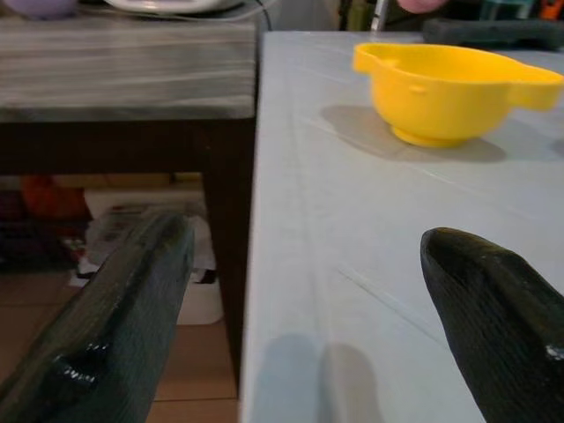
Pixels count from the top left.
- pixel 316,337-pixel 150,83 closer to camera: pixel 316,337
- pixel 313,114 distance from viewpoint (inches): 12.8
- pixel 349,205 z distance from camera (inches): 8.4
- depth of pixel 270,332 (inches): 5.7
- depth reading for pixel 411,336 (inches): 5.6
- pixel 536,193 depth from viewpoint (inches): 8.9
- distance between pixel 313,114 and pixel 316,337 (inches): 9.1
